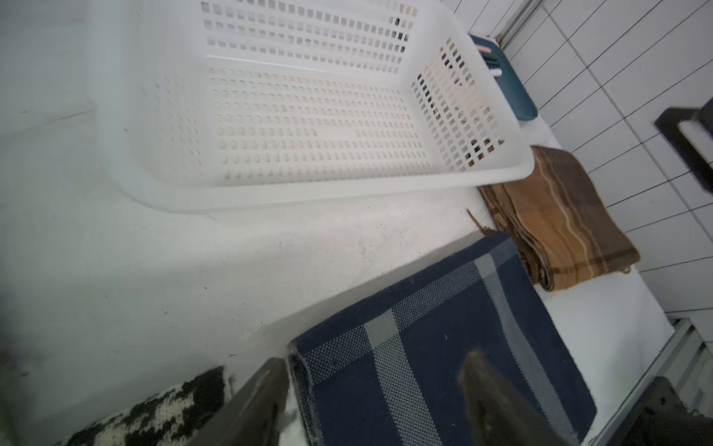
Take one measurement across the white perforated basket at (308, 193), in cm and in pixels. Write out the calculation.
Real size ≈ 35.5 cm
Edge pixels: (94, 106), (510, 106)
Apparent size = 510 − 94 = 416 px
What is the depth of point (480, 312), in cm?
27.6
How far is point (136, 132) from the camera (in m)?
0.135
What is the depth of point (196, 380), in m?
0.156
